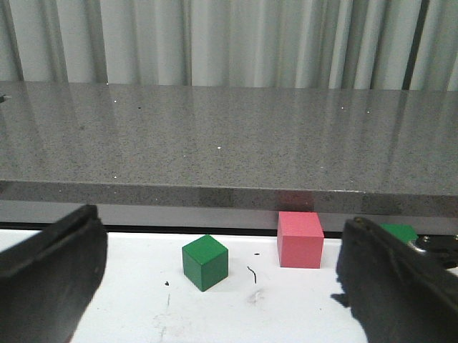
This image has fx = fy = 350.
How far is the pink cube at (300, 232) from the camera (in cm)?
52.2
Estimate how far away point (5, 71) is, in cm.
115.0
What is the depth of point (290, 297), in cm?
48.0
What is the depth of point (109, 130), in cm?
77.4
